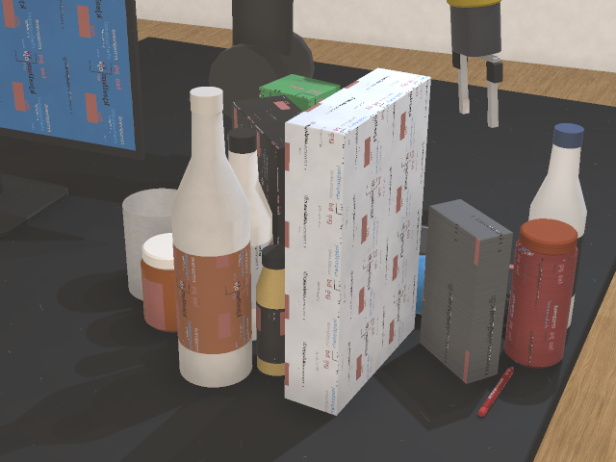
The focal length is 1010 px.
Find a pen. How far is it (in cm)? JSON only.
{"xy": [496, 392], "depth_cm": 101.4}
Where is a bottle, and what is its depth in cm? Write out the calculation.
Location: (270, 312)
Edge pixels: (270, 245), (270, 374)
Apparent size = 374 - 245 = 129 px
Physical size ≈ 13.9 cm
Depth = focal length × physical size / apparent size = 1010 × 13.9 / 129 = 108.8 cm
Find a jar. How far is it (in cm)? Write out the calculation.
Location: (541, 293)
Edge pixels: (530, 367), (551, 219)
Apparent size = √((551 - 530)² + (367 - 219)²) = 149 px
Physical size ≈ 15.7 cm
Depth = focal length × physical size / apparent size = 1010 × 15.7 / 149 = 106.4 cm
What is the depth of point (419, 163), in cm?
102.8
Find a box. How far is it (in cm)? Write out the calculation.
Location: (352, 233)
Edge pixels: (337, 414), (359, 79)
Apparent size = √((359 - 337)² + (414 - 79)²) = 336 px
Physical size ≈ 32.6 cm
Depth = focal length × physical size / apparent size = 1010 × 32.6 / 336 = 98.0 cm
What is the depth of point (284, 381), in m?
1.04
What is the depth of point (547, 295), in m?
1.02
